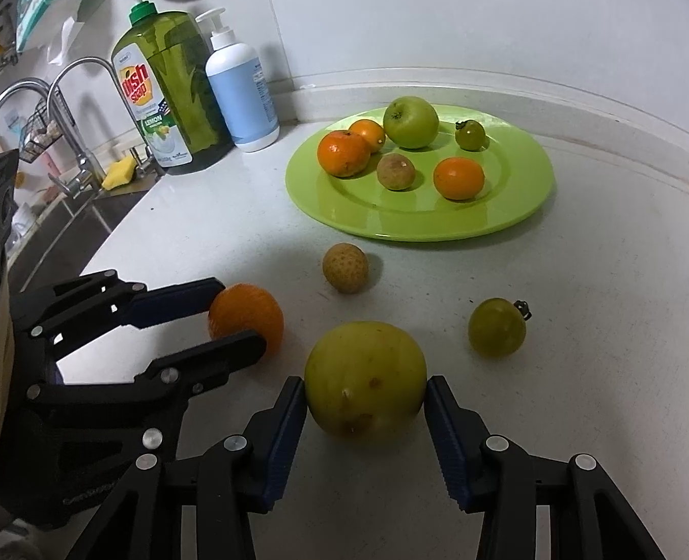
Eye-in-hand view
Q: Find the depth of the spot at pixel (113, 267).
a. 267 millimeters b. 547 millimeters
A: a. 267 millimeters
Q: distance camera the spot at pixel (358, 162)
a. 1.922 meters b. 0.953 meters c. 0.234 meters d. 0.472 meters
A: c. 0.234 meters
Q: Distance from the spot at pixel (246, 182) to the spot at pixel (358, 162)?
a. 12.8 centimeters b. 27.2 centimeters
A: a. 12.8 centimeters
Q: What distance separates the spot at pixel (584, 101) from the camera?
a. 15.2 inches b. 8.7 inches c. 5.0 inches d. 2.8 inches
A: b. 8.7 inches
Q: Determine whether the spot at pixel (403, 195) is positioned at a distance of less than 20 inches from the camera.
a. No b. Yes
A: b. Yes
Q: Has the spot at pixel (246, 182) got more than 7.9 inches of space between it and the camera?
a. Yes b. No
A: a. Yes
